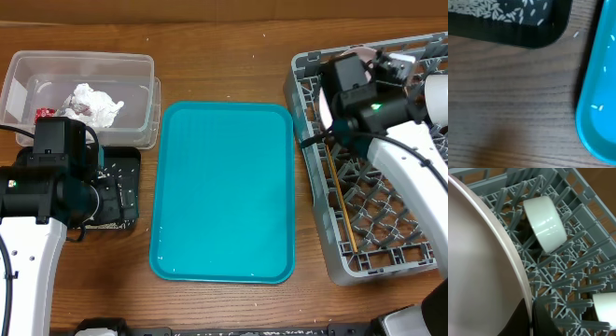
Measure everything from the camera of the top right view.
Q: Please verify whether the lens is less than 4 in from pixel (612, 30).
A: no
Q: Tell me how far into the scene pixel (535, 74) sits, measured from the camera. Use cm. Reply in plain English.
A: The distance from the camera to pixel (535, 74) is 29.1 cm.
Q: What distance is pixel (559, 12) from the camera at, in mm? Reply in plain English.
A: The estimated depth of pixel (559, 12) from the camera is 261 mm.
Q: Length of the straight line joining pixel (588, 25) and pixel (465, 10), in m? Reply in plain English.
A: The vector from pixel (588, 25) to pixel (465, 10) has a length of 0.102 m.
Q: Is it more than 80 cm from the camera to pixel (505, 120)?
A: no
